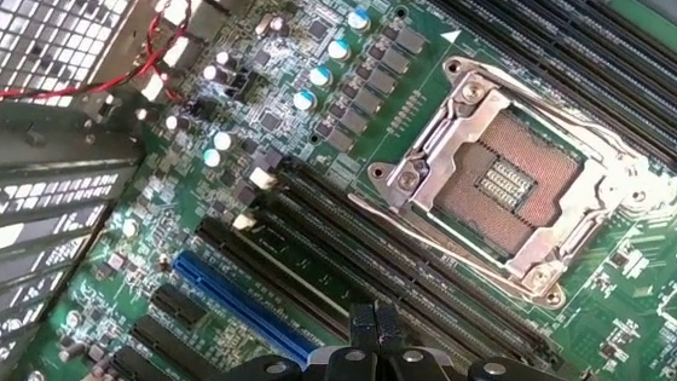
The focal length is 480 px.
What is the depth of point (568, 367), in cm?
20.5
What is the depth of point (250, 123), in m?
0.22
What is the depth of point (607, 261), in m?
0.20
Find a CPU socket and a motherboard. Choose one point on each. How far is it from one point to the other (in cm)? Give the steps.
CPU socket: at (509, 179), depth ≈ 20.4 cm
Motherboard: at (428, 119), depth ≈ 20.7 cm
Difference across the image ≈ 4.3 cm
Depth difference = 20.7 − 20.4 = 0.3 cm
Total distance = √(difference across the image² + depth difference²) = √(4.3² + 0.3²) = 4.3 cm
